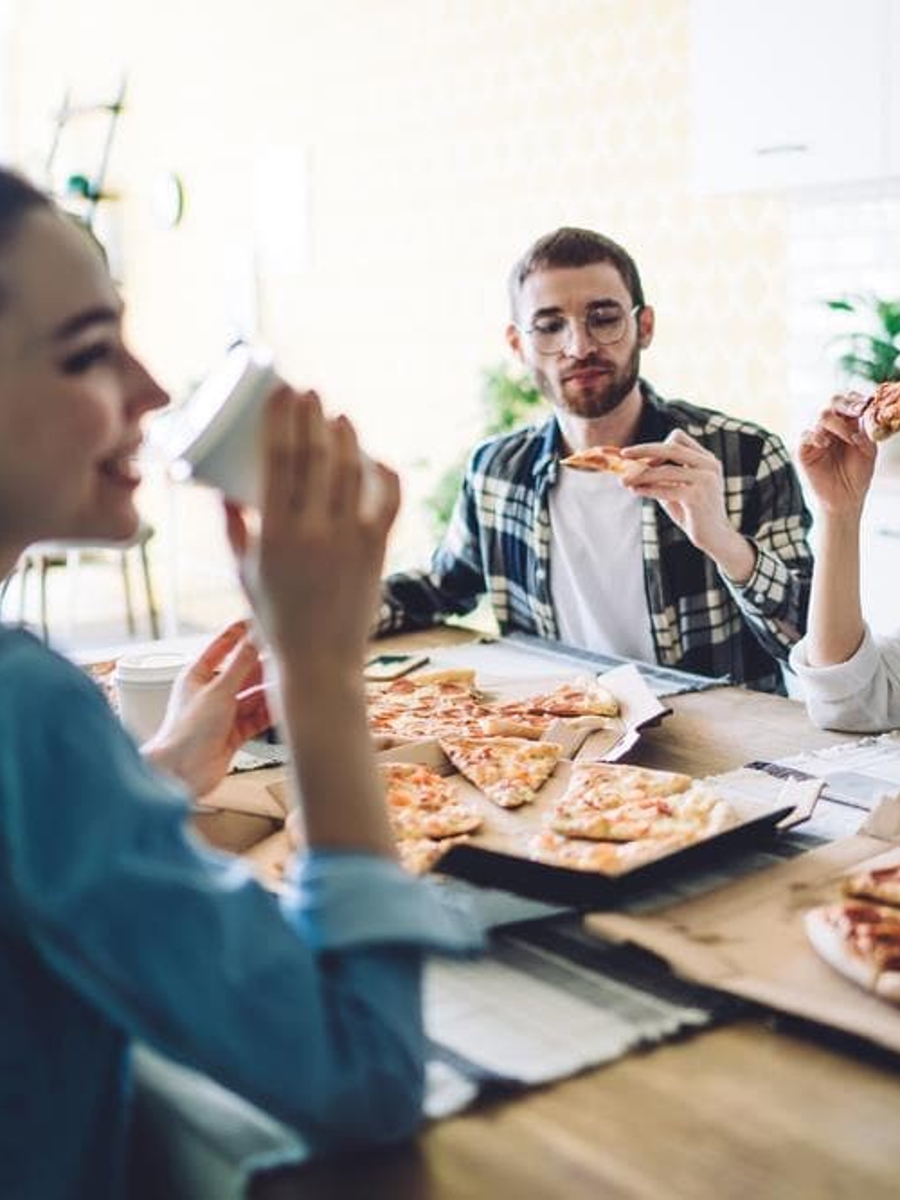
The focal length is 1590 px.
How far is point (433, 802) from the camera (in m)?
1.694
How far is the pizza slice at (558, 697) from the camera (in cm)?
214.3
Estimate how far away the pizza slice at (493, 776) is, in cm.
182.5
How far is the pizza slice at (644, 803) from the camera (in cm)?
162.1
